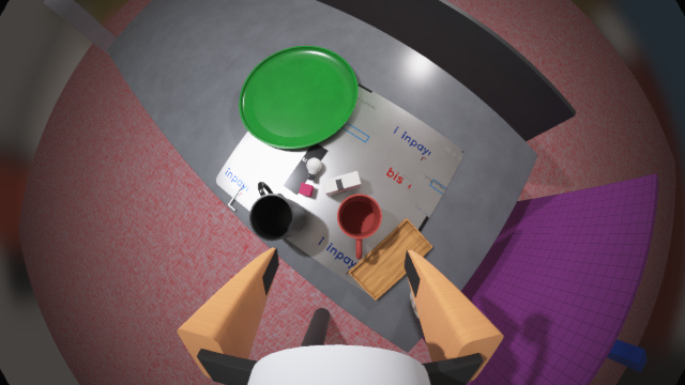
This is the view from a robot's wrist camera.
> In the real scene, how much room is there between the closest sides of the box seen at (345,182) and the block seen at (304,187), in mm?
22
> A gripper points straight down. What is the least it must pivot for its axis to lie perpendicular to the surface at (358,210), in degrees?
0
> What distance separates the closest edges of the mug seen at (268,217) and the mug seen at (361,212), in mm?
67
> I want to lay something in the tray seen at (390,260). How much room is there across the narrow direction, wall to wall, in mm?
74
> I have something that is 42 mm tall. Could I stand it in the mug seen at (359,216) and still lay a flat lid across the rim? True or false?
True.
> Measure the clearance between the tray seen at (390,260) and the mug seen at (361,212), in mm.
19
